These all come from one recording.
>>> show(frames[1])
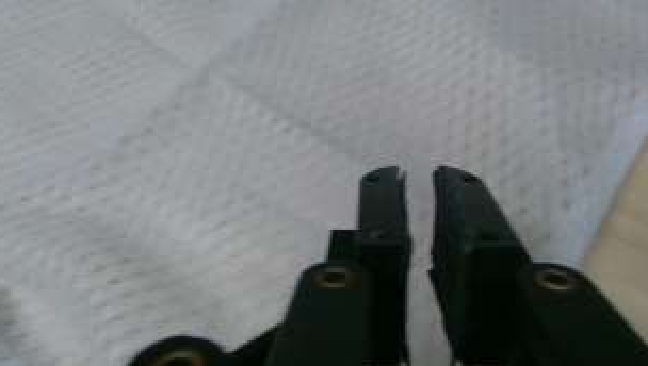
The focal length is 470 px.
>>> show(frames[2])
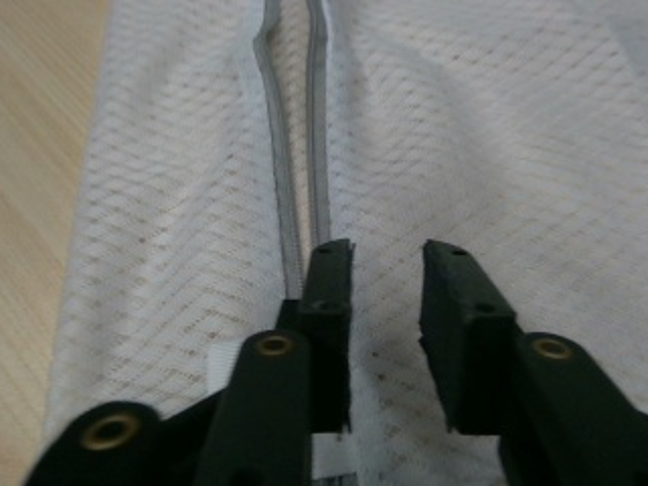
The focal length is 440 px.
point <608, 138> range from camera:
5.9 in
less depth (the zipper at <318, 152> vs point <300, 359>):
point <300, 359>
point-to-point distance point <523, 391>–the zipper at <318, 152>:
4.1 in
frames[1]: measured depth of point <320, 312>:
2.5 in
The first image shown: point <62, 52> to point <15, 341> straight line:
4.6 in
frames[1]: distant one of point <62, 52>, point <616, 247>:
point <62, 52>
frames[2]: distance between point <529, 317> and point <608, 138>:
3.0 in
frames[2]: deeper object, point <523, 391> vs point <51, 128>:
point <51, 128>
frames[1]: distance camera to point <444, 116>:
6.3 in
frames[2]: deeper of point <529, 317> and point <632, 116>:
point <632, 116>
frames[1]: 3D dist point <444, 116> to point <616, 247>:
2.7 in
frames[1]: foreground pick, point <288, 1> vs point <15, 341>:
point <15, 341>
